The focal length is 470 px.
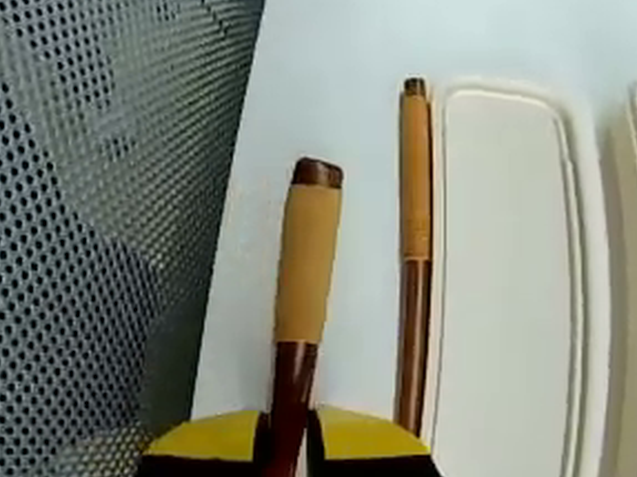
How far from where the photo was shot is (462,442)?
0.418 feet

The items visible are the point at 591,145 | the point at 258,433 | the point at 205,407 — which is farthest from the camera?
the point at 591,145

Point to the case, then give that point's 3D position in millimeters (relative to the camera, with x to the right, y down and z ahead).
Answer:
[520,327], at (64, 28, 137)

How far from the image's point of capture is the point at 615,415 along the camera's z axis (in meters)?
0.128

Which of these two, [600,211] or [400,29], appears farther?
[400,29]

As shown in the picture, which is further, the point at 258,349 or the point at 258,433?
the point at 258,349

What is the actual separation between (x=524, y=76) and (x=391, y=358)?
0.118 metres

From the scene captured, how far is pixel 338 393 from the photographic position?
13.2 cm

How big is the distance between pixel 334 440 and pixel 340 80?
0.392 feet

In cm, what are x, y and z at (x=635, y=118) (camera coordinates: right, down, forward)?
(11.8, -4.1, 14.0)

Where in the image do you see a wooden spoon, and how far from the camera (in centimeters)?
[294, 415], 11.5 centimeters

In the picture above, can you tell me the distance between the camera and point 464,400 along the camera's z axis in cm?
13.1

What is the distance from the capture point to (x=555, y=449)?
0.414 ft

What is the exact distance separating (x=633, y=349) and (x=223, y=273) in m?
0.140

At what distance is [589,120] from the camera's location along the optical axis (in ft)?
0.521

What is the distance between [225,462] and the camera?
0.285ft

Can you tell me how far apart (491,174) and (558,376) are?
0.071 meters

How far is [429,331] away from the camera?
0.135 m

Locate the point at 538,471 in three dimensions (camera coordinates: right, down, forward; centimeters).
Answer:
(7.1, 7.4, 12.4)
